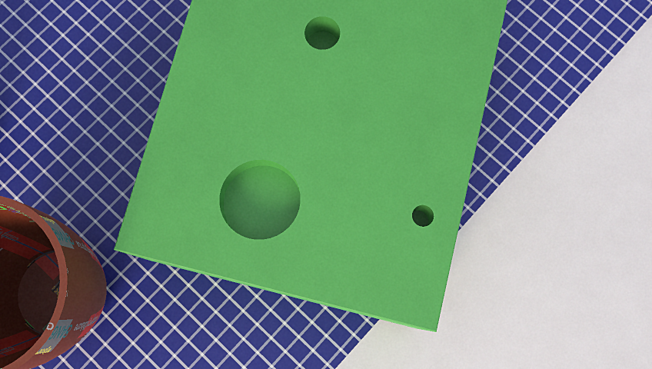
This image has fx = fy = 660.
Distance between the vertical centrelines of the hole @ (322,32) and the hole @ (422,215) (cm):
9.0 cm
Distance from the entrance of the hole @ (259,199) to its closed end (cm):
1.1 cm
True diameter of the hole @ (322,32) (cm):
1.5 cm
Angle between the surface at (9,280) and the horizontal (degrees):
72 deg
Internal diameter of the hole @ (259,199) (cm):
3.3 cm
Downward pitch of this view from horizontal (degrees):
79 deg
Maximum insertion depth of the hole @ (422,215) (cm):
1.5 cm
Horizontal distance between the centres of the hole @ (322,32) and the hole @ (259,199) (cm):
7.7 cm
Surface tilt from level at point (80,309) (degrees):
87 deg
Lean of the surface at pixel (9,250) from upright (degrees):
14 deg
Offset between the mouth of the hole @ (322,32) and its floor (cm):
1.6 cm
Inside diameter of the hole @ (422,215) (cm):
0.9 cm
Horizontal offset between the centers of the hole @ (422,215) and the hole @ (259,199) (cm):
6.7 cm
